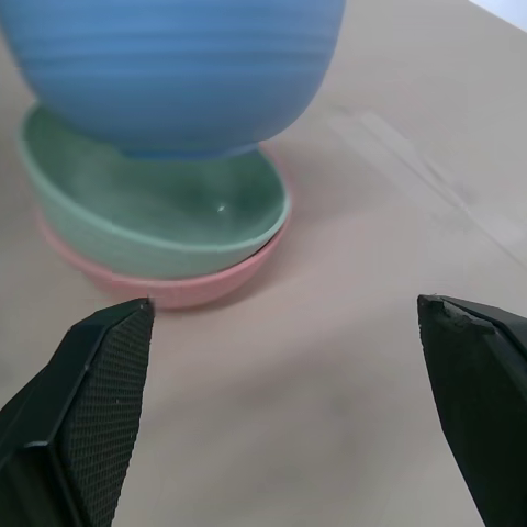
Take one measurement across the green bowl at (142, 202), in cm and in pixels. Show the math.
Physical size ~ 11.3 cm
Endpoints: (31, 180), (278, 229)
Size in the image = sqrt((278 - 31)**2 + (229 - 180)**2) = 252 px
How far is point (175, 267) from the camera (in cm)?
18.7
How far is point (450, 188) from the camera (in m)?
0.371
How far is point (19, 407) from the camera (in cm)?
6.1
